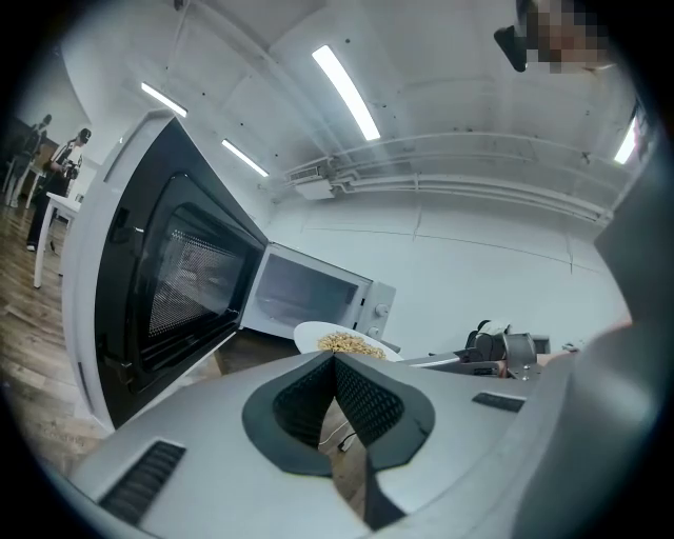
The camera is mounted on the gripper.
How much more distant from the viewpoint is the surface at (396,264) than the surface at (370,282), in centimetres? Tell me briefly. Roughly 182.4 cm farther from the camera.
Need depth of the surface at (190,279) from the camera. I need it in centimetres. Tell me briefly. Estimated at 14.8 cm.
If I'm looking through this camera, how far away is the surface at (215,236), in centimetres? Tell me briefly. It's roughly 16.8 cm from the lens.
From this vantage point, how far off is the surface at (365,250), in centimetres? Tell me briefly. Its depth is about 268.1 cm.
the surface at (408,390) or the surface at (257,332) nearer to camera
Tell me briefly. Pretty sure it's the surface at (408,390).
Estimate how far the surface at (215,236) lies from the surface at (257,332) in the physical scene. I need it in centimetres. Tell me briefly. It's about 32.1 cm.
Tell me how far it is between the surface at (396,264) and the surface at (365,250). I need it in centimetres. Tell me briefly. About 60.0 cm.
